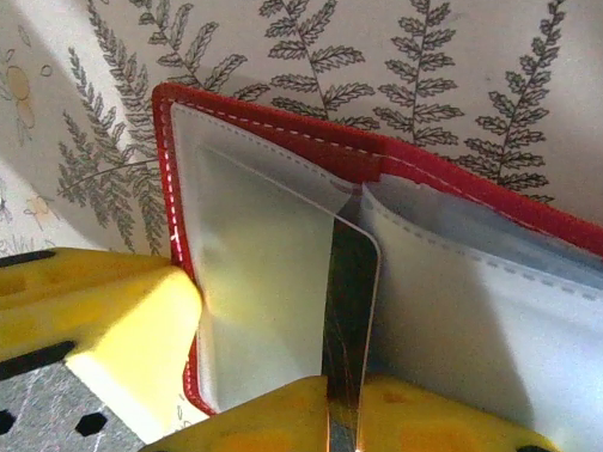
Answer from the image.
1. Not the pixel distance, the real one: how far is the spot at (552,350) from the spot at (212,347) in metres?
Estimated: 0.095 metres.
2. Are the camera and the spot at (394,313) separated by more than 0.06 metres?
Yes
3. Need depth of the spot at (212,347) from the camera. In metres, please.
The camera is 0.136 metres from the spot at (212,347).
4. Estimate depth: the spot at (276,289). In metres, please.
Maybe 0.106 metres.
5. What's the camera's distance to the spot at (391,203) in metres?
0.080 metres from the camera.
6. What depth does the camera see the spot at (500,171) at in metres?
0.075 metres, roughly.
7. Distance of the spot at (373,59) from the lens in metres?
Approximately 0.081 metres.
